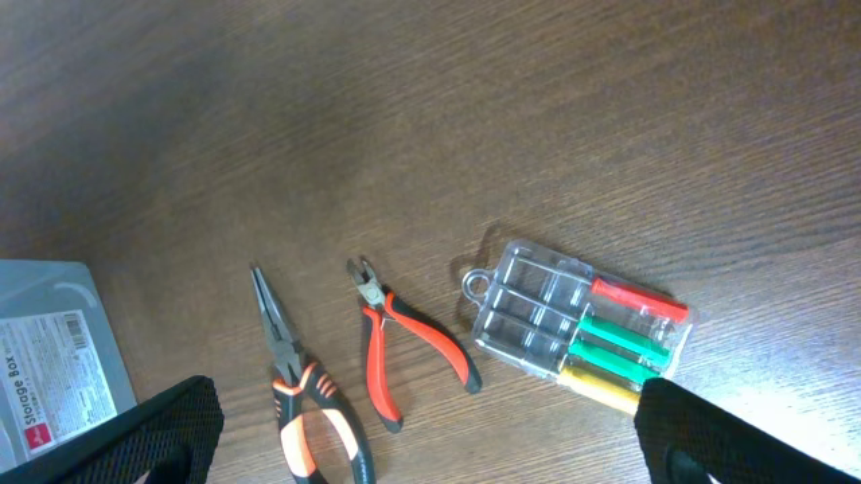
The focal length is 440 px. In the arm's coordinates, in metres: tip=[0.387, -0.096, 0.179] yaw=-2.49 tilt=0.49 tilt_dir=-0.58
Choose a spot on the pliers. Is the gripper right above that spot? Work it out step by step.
Pliers: at (384, 307)
Going straight down, the gripper lands at: (479, 305)
Gap right in the picture ~ -0.061 m
Gap up in the picture ~ -0.003 m
Picture right, in the arm's axes = (cos(yaw), sin(yaw)) = (cos(-2.49), sin(-2.49)) = (-0.795, -0.606)
Picture up, in the arm's axes = (-sin(yaw), cos(yaw)) = (0.606, -0.795)
Move = gap right * picture right + gap up * picture up = -0.061 * (-0.795, -0.606) + (-0.003) * (0.606, -0.795) = (0.047, 0.039) m
New position = tip + move = (0.387, -0.096) + (0.047, 0.039) = (0.434, -0.057) m
Distance to move = sqrt(0.047**2 + 0.039**2) = 0.061 m
Lined up (within 0.02 m)? 0.061 >= 0.02, so no
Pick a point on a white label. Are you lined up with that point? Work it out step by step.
White label: at (55, 385)
Going straight down, the gripper lands at: (479, 305)
Gap right in the picture ~ -0.257 m
Gap up in the picture ~ -0.050 m
Picture right, in the arm's axes = (cos(yaw), sin(yaw)) = (cos(-2.49), sin(-2.49)) = (-0.795, -0.606)
Picture up, in the arm's axes = (-sin(yaw), cos(yaw)) = (0.606, -0.795)
Move = gap right * picture right + gap up * picture up = -0.257 * (-0.795, -0.606) + (-0.050) * (0.606, -0.795) = (0.174, 0.195) m
New position = tip + move = (0.387, -0.096) + (0.174, 0.195) = (0.561, 0.099) m
Distance to move = sqrt(0.174**2 + 0.195**2) = 0.261 m
Lined up (within 0.02 m)? 0.261 >= 0.02, so no
